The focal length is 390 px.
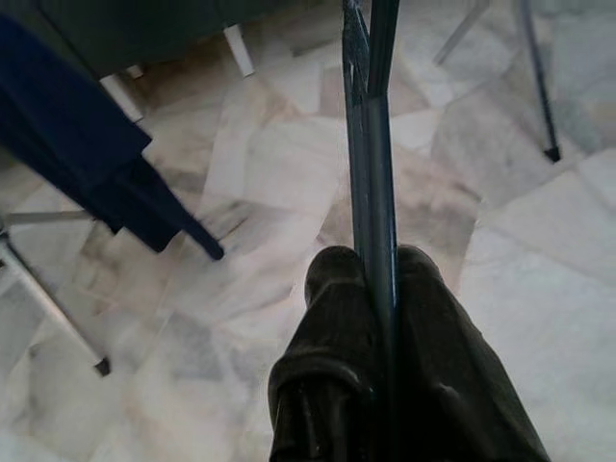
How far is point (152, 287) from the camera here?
0.907 meters

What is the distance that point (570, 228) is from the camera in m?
0.753

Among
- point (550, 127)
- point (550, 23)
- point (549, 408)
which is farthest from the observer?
point (550, 23)

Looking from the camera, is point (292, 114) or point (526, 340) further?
point (292, 114)

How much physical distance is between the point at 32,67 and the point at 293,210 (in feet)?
2.043

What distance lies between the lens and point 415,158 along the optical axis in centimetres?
91.4

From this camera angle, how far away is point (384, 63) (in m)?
0.078

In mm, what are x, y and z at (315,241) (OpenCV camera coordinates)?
(17, 31, 864)

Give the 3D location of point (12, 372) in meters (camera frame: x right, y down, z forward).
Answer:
(-0.675, 0.333, 0.881)

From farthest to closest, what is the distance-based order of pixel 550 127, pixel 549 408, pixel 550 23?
pixel 550 23 > pixel 550 127 > pixel 549 408

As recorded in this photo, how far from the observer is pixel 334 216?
0.886 meters

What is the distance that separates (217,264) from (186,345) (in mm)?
189

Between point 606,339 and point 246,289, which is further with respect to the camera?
point 246,289

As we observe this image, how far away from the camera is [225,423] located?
2.354ft

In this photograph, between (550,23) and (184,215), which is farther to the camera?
(550,23)

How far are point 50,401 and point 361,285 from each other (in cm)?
100.1

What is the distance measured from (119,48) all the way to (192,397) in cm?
85.7

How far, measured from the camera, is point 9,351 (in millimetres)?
912

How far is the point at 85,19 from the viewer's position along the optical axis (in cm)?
90.4

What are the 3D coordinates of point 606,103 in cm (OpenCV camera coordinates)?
(67.6, -27.9, 86.7)

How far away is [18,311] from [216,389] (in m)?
0.598

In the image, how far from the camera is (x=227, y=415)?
724 mm

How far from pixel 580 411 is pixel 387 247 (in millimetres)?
718
